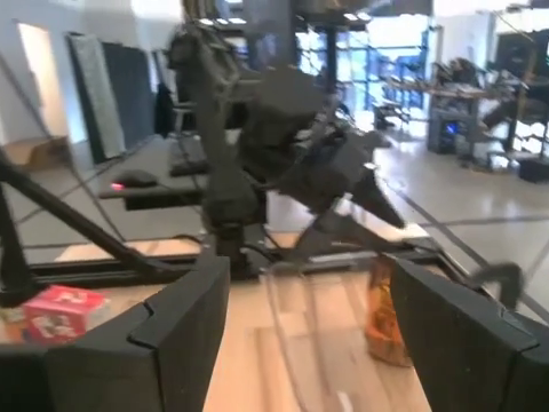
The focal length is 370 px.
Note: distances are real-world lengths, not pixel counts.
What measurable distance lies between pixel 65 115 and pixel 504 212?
531.1 centimetres

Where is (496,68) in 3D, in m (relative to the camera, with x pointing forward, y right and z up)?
(3.916, 2.400, 1.484)

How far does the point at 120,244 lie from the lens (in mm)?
619

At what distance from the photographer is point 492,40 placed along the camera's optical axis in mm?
4215

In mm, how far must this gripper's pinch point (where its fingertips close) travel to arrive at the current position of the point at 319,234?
272

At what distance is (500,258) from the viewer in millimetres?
2320

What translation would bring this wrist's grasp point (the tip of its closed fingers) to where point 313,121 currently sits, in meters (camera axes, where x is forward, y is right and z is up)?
(0.246, 0.025, 0.099)

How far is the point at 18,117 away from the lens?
469.1 cm

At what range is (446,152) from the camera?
483.0cm

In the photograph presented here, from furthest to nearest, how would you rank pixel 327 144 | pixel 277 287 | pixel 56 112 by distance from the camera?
pixel 56 112 → pixel 277 287 → pixel 327 144

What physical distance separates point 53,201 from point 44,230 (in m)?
2.940

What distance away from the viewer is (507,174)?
3.970m

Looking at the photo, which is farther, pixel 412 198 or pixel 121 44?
pixel 121 44

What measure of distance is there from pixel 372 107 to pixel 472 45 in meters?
1.356

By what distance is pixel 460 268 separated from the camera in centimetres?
60.0

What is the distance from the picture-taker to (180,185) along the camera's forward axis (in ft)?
3.165

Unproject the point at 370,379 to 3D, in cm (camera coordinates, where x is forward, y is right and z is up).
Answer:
(41.8, 10.9, -19.8)

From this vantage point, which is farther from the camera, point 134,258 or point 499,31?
point 499,31

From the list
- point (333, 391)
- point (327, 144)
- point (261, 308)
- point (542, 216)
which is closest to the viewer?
point (327, 144)

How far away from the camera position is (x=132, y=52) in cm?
528.1

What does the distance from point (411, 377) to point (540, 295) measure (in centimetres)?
199.7

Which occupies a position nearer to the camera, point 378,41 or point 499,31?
point 499,31

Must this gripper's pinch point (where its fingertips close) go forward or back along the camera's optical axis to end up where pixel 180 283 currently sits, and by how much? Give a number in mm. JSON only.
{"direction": "back", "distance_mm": 23}

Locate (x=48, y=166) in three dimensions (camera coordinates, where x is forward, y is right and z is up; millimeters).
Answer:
(4787, -2881, 504)

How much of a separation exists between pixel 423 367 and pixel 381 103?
203.09 inches

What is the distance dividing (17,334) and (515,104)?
4.753 metres

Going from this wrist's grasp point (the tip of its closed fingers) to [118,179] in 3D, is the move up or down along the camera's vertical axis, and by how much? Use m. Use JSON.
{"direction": "up", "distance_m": 0.089}
